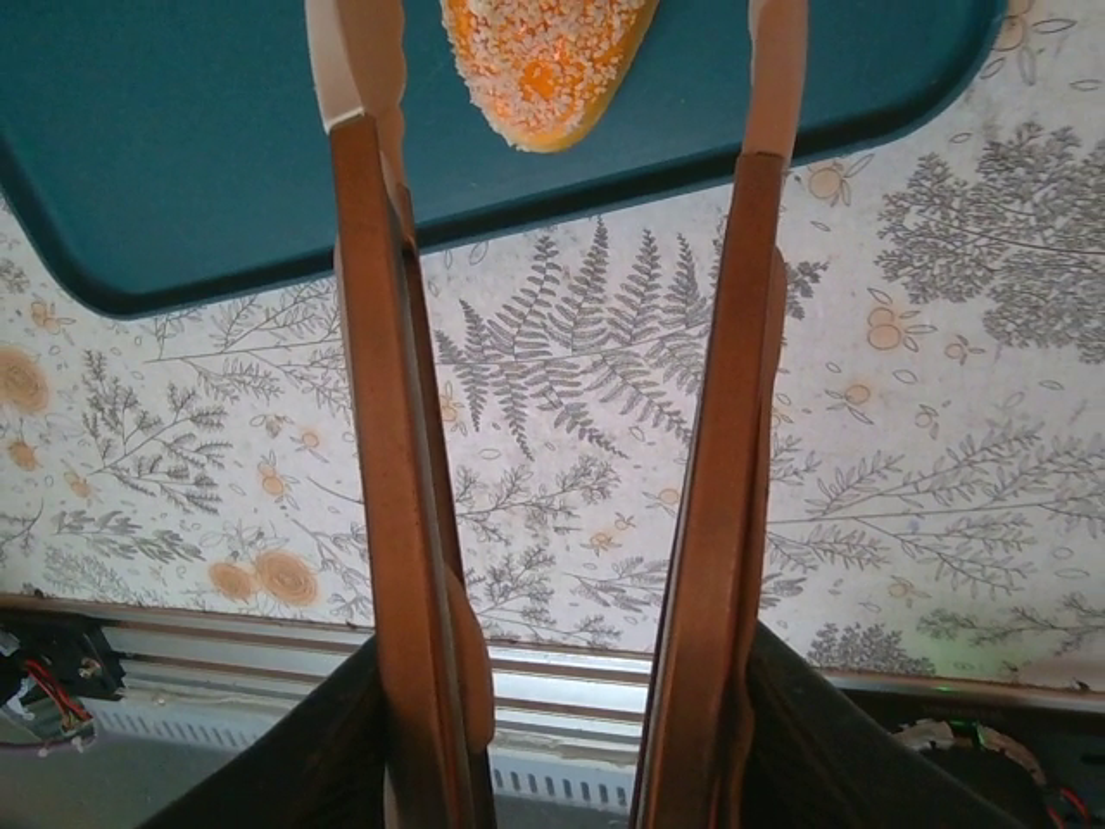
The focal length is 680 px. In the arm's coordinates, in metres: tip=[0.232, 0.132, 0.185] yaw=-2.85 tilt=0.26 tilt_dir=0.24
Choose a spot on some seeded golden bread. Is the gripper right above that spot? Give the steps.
Seeded golden bread: at (543, 64)
Where the gripper would land: (685, 298)
Error right in the image ~ -0.038 m
Error up in the image ~ 0.078 m
Image right, in the arm's axes = (cos(yaw), sin(yaw)) = (cos(-2.85), sin(-2.85)) = (-0.958, -0.287)
Image up, in the arm's axes = (-sin(yaw), cos(yaw)) = (0.287, -0.958)
Move = error right * image right + error up * image up = -0.038 * (-0.958, -0.287) + 0.078 * (0.287, -0.958) = (0.059, -0.064) m
New position = tip + move = (0.232, 0.132) + (0.059, -0.064) = (0.291, 0.068) m
Distance to move = sqrt(0.059**2 + (-0.064)**2) = 0.087 m
Lined up (within 0.02 m)? 0.087 >= 0.02, so no
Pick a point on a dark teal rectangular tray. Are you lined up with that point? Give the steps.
Dark teal rectangular tray: at (166, 154)
Where the gripper would land: (685, 298)
Error right in the image ~ -0.212 m
Error up in the image ~ 0.053 m
Image right, in the arm's axes = (cos(yaw), sin(yaw)) = (cos(-2.85), sin(-2.85)) = (-0.958, -0.287)
Image up, in the arm's axes = (-sin(yaw), cos(yaw)) = (0.287, -0.958)
Move = error right * image right + error up * image up = -0.212 * (-0.958, -0.287) + 0.053 * (0.287, -0.958) = (0.218, 0.010) m
New position = tip + move = (0.232, 0.132) + (0.218, 0.010) = (0.450, 0.142) m
Distance to move = sqrt(0.218**2 + 0.010**2) = 0.218 m
Lined up (within 0.02 m)? 0.218 >= 0.02, so no
